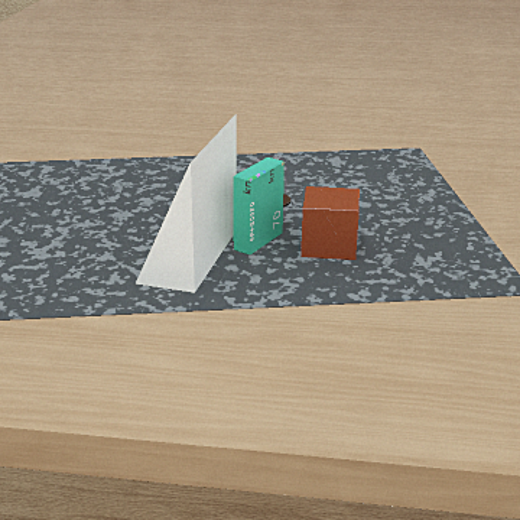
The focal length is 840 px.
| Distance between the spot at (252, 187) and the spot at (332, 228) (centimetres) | 5.8 |
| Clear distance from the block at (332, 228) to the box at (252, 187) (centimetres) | 1.5 |
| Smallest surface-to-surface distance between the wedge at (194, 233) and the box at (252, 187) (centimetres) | 0.7 |
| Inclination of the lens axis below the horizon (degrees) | 28 |
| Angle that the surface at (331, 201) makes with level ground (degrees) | 0 |
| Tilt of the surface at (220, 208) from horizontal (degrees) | 90 |
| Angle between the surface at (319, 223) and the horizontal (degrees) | 90 |
